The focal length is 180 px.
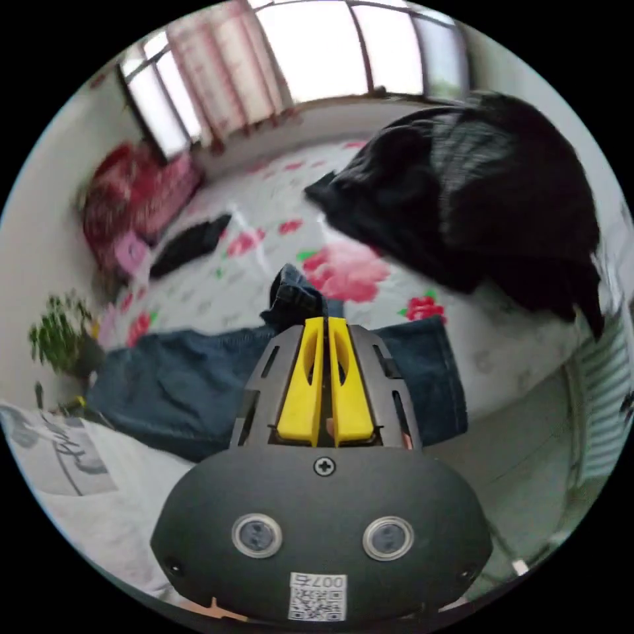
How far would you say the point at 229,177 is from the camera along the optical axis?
1341 mm

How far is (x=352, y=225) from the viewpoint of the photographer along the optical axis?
0.52 metres

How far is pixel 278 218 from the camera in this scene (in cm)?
67.2

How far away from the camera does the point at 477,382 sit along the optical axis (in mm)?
262

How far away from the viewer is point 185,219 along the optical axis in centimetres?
107.9

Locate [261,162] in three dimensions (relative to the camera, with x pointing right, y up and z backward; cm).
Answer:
(-55.4, 156.3, -134.5)

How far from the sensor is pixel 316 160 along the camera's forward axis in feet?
3.35

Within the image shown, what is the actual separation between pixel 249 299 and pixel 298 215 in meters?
0.40

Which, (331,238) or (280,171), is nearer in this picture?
(331,238)

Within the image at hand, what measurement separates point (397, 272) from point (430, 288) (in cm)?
8.8

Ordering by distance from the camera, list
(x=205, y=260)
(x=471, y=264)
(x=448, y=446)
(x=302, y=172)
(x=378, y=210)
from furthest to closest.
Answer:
1. (x=302, y=172)
2. (x=205, y=260)
3. (x=378, y=210)
4. (x=471, y=264)
5. (x=448, y=446)

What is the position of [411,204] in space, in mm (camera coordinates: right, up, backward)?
(244, 309, -388)

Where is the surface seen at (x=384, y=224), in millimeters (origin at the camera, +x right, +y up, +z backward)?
(184, 276, -455)

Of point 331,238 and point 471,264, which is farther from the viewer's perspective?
point 331,238

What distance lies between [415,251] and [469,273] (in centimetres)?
14.4

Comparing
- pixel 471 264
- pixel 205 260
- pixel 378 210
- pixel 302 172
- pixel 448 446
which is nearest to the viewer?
pixel 448 446

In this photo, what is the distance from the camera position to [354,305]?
0.40 meters

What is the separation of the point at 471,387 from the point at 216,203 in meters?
1.59

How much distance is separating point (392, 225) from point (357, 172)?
1.032 ft

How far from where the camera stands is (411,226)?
15.70 inches

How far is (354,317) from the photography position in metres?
0.39

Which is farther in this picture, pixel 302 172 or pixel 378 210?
pixel 302 172

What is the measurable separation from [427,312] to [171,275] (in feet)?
3.38
